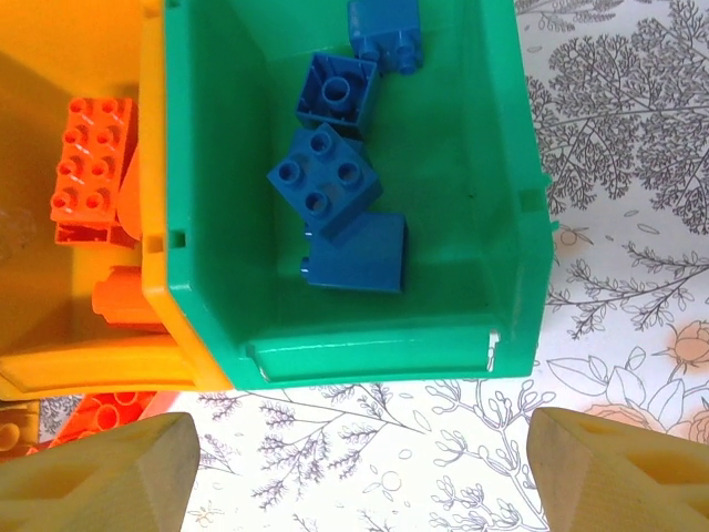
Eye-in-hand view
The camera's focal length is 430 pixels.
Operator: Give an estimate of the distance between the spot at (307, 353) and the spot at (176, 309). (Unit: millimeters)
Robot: Around 50 mm.
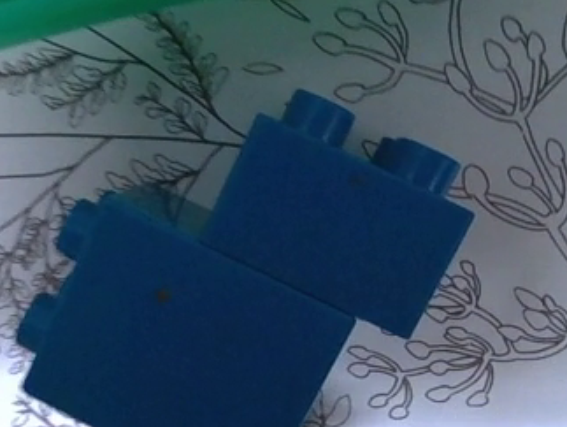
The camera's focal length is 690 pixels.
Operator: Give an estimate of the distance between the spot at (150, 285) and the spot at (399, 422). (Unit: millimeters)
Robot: Around 59 mm.
